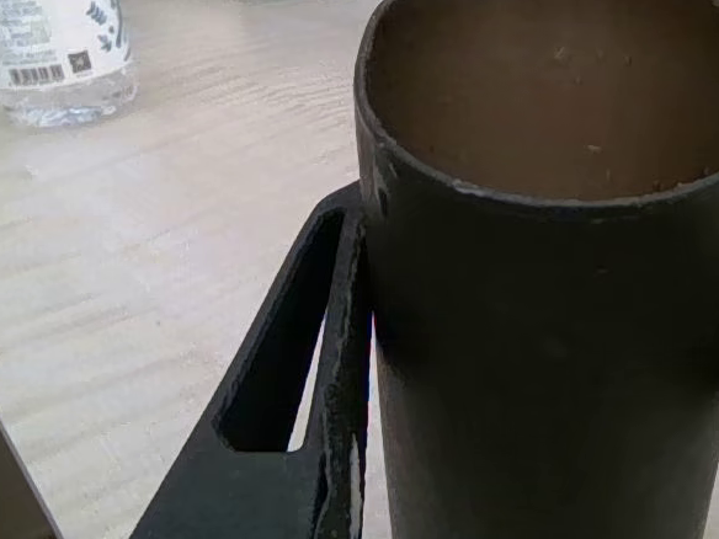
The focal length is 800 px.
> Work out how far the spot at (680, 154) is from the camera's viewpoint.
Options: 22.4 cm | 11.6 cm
11.6 cm
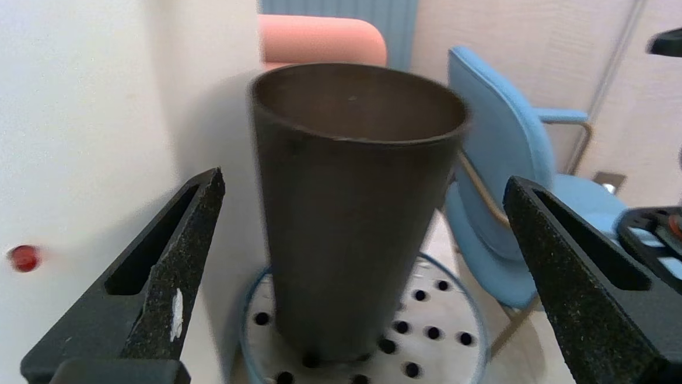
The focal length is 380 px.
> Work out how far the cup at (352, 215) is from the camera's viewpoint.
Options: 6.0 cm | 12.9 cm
12.9 cm
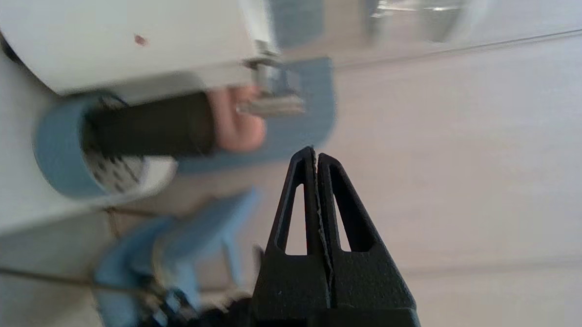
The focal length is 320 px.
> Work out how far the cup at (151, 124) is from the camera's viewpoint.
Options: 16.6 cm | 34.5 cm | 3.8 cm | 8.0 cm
34.5 cm
